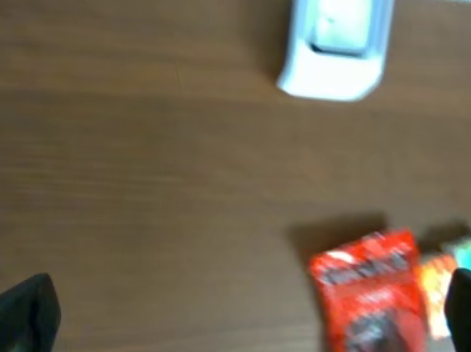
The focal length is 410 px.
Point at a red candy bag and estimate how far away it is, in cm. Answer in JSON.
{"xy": [363, 273], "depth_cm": 40.6}
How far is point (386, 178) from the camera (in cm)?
45.5
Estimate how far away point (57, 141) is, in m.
0.388
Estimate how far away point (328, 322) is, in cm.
41.7
